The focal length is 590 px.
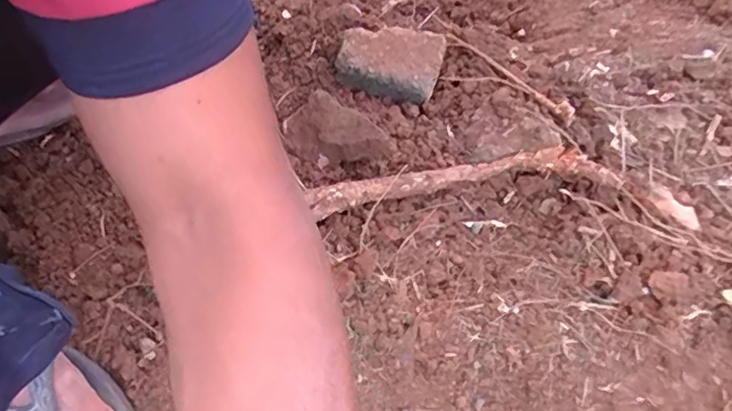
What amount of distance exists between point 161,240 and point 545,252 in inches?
14.43

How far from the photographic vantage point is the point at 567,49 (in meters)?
0.768

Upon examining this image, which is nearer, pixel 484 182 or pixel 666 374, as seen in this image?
pixel 666 374

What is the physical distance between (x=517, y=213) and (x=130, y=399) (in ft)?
1.191

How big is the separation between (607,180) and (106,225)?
17.70 inches

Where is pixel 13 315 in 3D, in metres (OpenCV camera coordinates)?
(-0.139, 0.043, 0.232)

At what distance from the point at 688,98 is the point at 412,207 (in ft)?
1.153

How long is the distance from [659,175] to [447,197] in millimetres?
226

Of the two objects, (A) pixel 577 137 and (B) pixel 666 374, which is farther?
(A) pixel 577 137

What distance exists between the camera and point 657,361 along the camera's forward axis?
18.60 inches

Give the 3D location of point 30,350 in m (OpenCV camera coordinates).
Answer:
(-0.142, 0.061, 0.250)

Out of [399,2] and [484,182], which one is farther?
[399,2]

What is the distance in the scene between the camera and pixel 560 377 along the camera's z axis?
0.471 meters

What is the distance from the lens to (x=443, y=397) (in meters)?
0.470

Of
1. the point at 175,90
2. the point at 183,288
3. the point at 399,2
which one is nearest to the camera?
the point at 175,90

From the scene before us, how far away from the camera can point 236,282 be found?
22.8cm

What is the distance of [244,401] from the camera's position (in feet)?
0.733

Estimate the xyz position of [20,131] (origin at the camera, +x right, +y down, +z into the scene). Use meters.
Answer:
(-0.338, -0.072, 0.576)

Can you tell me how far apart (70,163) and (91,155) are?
2.0cm

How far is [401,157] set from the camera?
54.8 cm

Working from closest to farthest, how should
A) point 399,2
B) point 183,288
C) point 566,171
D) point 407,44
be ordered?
point 183,288
point 566,171
point 407,44
point 399,2

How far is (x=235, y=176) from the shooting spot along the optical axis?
0.746 feet

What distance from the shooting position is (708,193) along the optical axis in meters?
0.570
